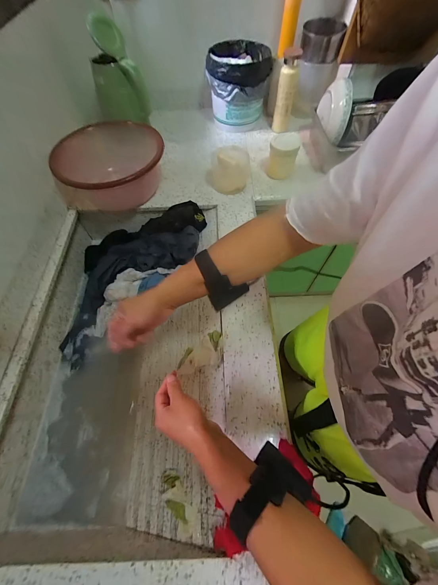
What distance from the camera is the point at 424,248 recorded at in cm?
19.2

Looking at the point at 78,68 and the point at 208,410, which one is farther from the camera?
the point at 78,68

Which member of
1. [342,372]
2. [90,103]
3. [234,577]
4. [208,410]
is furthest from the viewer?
[90,103]

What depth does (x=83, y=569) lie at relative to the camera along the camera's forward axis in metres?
0.355

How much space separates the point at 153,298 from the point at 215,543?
41.5cm

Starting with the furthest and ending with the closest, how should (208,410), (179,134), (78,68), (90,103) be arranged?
1. (179,134)
2. (90,103)
3. (78,68)
4. (208,410)

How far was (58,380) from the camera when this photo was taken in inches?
24.27

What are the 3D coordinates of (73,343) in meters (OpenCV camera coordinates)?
(-0.410, 0.145, 0.669)

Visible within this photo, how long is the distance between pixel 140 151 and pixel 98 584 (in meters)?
0.924

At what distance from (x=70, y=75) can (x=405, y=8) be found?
880 mm

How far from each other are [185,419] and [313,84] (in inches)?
42.86

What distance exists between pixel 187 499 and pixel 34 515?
1.093ft

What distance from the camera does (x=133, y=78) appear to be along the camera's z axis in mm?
700

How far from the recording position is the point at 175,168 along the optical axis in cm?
80.0

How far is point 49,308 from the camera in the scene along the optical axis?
0.604 m

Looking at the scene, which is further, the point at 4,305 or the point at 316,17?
the point at 316,17

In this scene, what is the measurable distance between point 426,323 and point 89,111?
1034 mm

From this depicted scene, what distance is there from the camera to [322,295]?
134.7cm

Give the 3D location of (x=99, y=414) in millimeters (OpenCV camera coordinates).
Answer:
(-302, 308, 600)

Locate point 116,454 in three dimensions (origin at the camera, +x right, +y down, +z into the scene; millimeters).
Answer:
(-238, 374, 549)

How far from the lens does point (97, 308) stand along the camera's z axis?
71.4 cm

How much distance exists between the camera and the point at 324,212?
26.6cm
